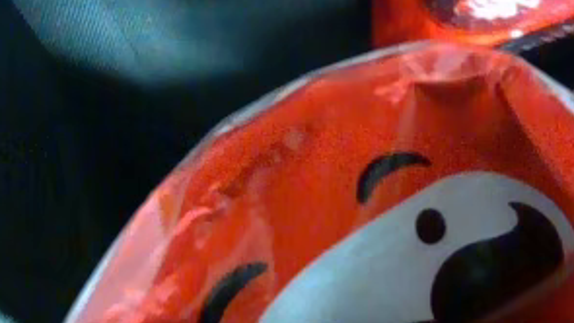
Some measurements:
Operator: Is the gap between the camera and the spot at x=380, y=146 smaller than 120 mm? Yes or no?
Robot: Yes.
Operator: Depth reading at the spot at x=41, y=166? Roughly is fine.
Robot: 141 mm.
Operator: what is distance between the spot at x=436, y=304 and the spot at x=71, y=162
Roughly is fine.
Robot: 104 mm.
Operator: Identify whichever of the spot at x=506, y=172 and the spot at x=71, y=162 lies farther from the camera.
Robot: The spot at x=71, y=162.
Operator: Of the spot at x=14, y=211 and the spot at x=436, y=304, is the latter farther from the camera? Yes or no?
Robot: No.
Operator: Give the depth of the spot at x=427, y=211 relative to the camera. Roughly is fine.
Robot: 78 mm.
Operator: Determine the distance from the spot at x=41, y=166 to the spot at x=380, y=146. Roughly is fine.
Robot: 88 mm.
